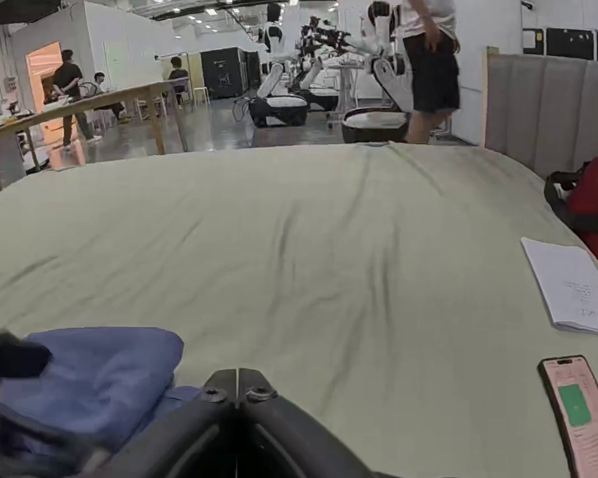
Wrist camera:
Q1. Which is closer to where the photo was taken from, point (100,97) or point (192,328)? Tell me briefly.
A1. Point (192,328) is in front.

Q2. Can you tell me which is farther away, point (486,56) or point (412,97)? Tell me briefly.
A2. Point (412,97) is the more distant one.

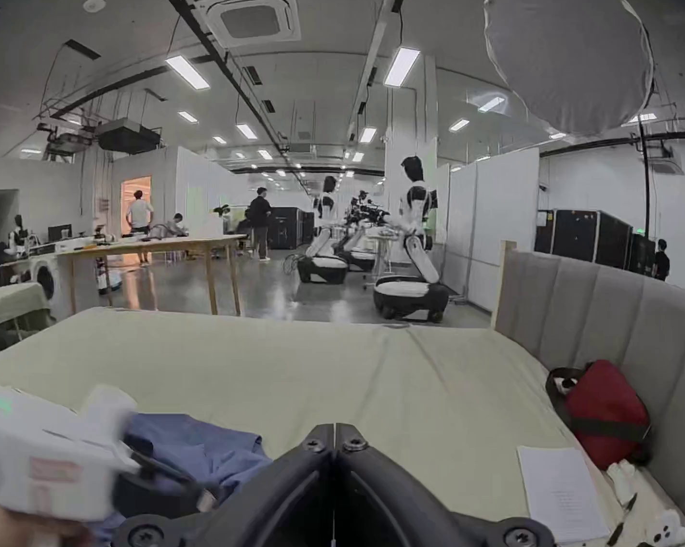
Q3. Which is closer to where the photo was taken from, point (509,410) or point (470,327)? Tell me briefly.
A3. Point (509,410) is in front.

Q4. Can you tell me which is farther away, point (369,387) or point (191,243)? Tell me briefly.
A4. Point (191,243) is the more distant one.

